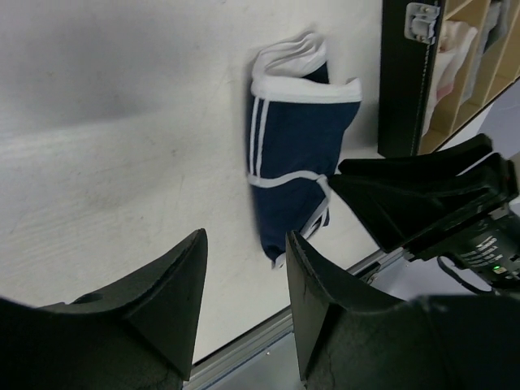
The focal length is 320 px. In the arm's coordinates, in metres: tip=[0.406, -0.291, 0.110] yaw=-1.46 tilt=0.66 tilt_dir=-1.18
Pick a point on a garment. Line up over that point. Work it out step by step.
Garment: at (301, 114)
Where the gripper would land: (166, 148)
Gap right in the picture: about 0.091 m
Gap up in the picture: about 0.008 m
Picture right, in the arm's axes = (cos(yaw), sin(yaw)) = (cos(-1.46), sin(-1.46)) = (0.111, -0.994)
Picture up, in the arm's axes = (-sin(yaw), cos(yaw)) = (0.994, 0.111)
Move = gap right * picture right + gap up * picture up = 0.091 * (0.111, -0.994) + 0.008 * (0.994, 0.111) = (0.018, -0.090) m
Target = tip + move = (0.406, -0.291) + (0.018, -0.090) = (0.424, -0.381) m
Distance to move = sqrt(0.018^2 + (-0.090)^2) = 0.092 m
Lined up already (within 0.02 m)? 0.092 >= 0.02, so no
